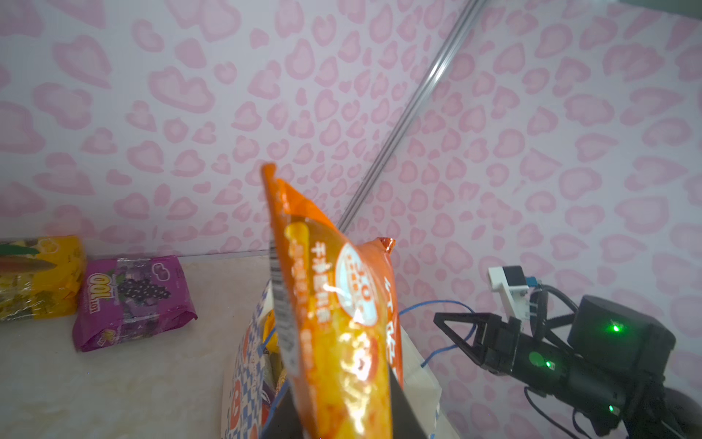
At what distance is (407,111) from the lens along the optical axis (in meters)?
0.797

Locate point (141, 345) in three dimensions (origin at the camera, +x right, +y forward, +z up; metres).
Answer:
(-0.361, 0.442, -0.212)

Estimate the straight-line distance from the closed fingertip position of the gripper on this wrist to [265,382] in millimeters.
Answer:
251

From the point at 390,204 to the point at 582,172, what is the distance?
49.0 cm

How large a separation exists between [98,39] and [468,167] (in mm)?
802

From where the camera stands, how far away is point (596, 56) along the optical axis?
0.541 meters

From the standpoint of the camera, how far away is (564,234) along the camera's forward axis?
22.53 inches

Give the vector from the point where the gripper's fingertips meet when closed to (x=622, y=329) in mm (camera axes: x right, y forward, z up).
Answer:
(298, 166, -58)

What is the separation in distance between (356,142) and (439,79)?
313 millimetres

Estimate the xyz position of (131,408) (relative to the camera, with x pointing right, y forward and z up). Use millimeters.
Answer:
(-324, 377, -271)

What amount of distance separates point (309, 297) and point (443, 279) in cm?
77.2

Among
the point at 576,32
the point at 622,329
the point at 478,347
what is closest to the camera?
the point at 622,329

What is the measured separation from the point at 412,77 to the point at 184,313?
0.812 m

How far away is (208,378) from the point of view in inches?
17.96

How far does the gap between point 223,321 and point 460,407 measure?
695 millimetres

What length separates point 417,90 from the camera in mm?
775

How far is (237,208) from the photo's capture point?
0.659 m

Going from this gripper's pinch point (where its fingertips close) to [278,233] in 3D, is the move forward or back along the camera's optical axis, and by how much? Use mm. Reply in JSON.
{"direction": "back", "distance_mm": 27}

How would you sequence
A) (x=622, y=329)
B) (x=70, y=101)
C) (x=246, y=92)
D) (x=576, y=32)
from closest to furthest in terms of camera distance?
1. (x=622, y=329)
2. (x=70, y=101)
3. (x=246, y=92)
4. (x=576, y=32)

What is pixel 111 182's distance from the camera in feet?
1.500

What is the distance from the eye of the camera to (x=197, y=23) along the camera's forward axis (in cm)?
40.1

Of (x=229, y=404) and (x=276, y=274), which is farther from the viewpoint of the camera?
(x=229, y=404)

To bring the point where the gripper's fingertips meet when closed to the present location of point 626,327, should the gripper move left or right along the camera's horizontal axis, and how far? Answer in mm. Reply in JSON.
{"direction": "right", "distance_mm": 301}

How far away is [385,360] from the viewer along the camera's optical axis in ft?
0.235

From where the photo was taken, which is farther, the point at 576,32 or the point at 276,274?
the point at 576,32

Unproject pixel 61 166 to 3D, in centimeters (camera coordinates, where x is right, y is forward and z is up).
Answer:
(-46.1, 40.4, 8.2)
